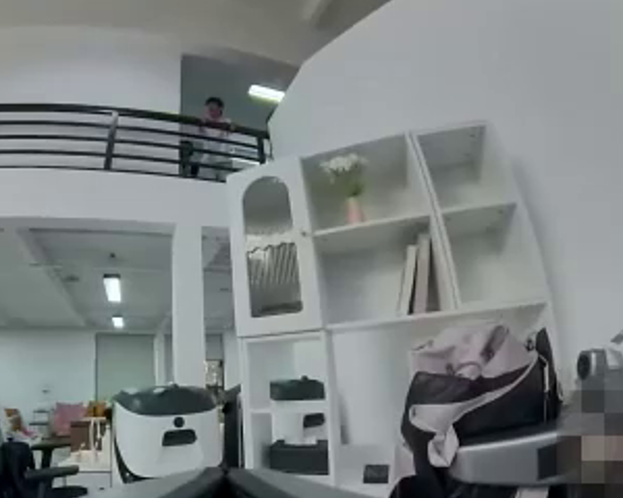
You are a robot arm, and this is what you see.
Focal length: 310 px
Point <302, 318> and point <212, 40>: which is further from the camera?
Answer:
point <212, 40>
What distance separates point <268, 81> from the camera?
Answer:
approx. 4.34 metres
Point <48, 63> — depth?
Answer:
approx. 2.57 metres
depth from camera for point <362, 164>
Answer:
approx. 1.18 metres
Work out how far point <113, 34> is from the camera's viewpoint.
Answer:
approx. 3.04 metres
